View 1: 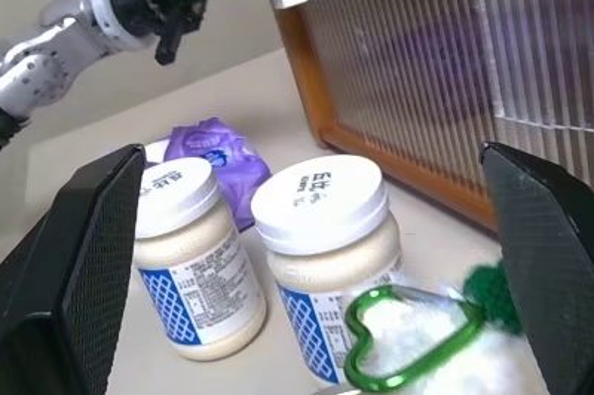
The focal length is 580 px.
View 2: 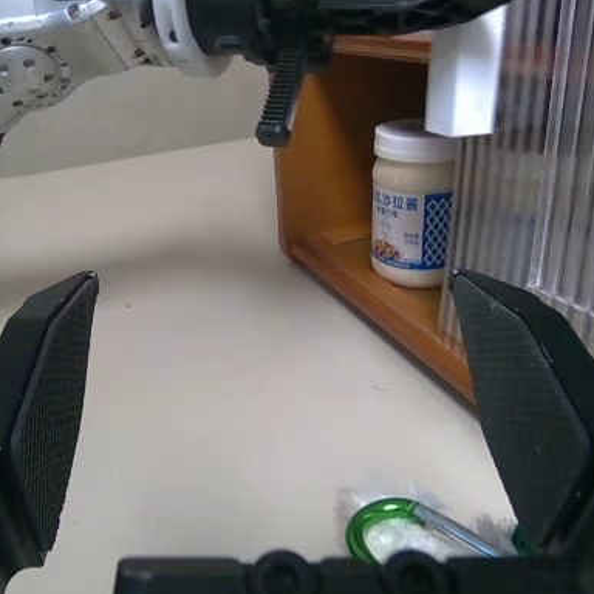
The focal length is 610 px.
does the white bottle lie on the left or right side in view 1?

Left

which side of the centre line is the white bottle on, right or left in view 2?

Right

